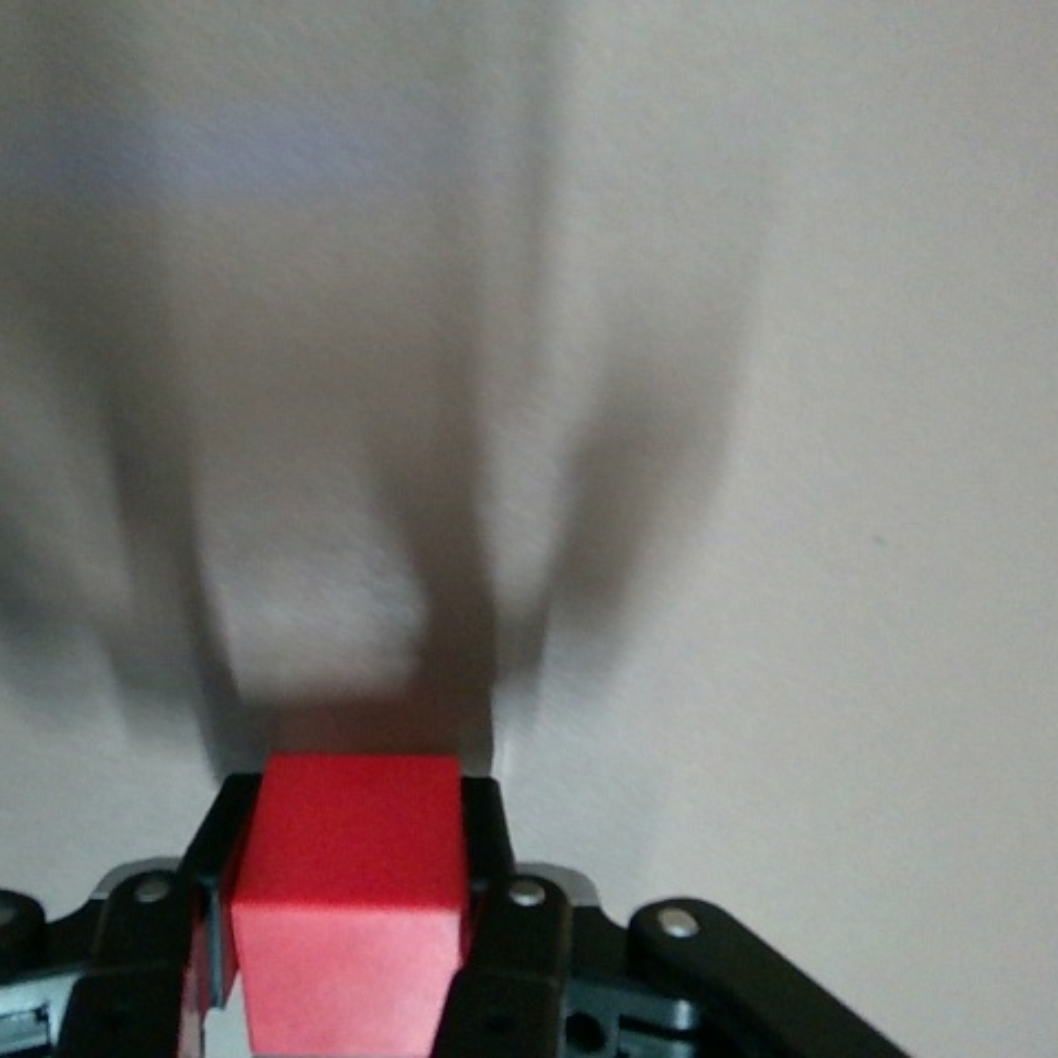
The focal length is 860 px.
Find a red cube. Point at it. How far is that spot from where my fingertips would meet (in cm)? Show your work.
Where the fingertips would meet: at (360, 861), depth ~ 16.4 cm
Red cube: at (351, 882), depth ~ 12.4 cm
Forward = object depth - fingertip depth = 12.4 - 16.4 = -4.0 cm
Right of the fingertips ~ 0.1 cm
Down from the fingertips ~ -1.2 cm
Straight-line distance = sqrt(forward**2 + right**2 + down**2) = sqrt((-4.0)**2 + 0.1**2 + (-1.2)**2) = 4.2 cm
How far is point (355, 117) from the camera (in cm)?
10.5
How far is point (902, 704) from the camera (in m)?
0.15
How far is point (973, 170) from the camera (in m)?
0.11
